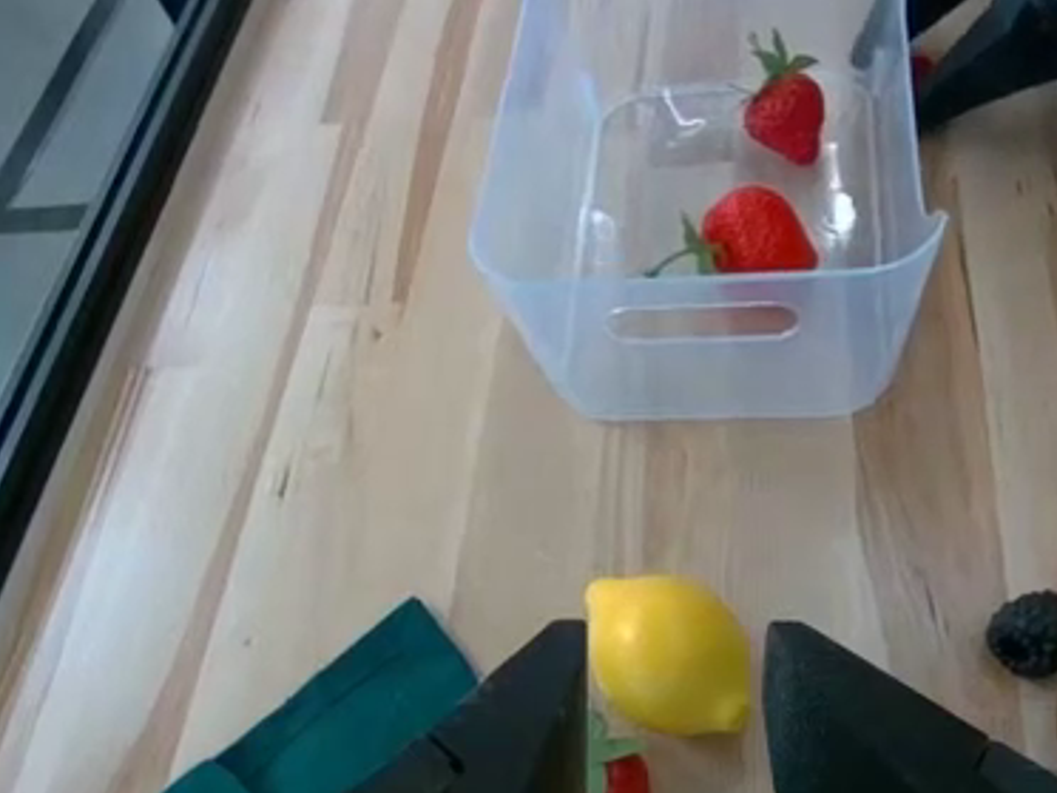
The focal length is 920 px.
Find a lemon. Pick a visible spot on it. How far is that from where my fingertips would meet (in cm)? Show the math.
Where the fingertips would meet: pixel (694, 669), depth ≈ 11.0 cm
Lemon: pixel (669, 640), depth ≈ 26.1 cm
Forward = object depth − fingertip depth = 26.1 − 11.0 = 15.1 cm
Right of the fingertips ≈ 0.7 cm
Down from the fingertips ≈ 1.8 cm
Distance = √(forward² + right² + down²) = √(15.1² + 0.7² + 1.8²) = 15.2 cm
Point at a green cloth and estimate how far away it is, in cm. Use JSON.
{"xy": [396, 683], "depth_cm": 30.2}
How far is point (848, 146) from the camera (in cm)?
38.0
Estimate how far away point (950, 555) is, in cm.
29.1
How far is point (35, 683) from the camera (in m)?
0.329
